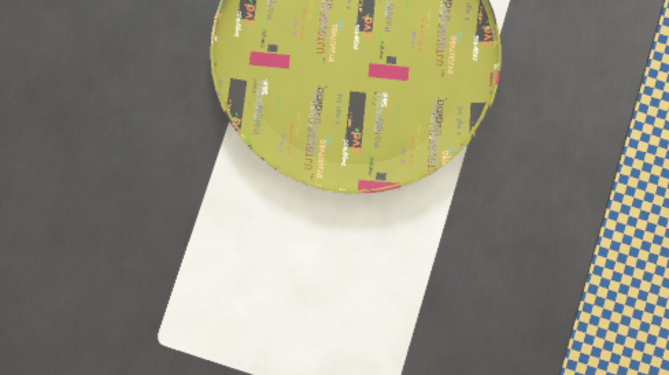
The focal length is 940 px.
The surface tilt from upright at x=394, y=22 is 90 deg.
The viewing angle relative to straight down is 9 deg.
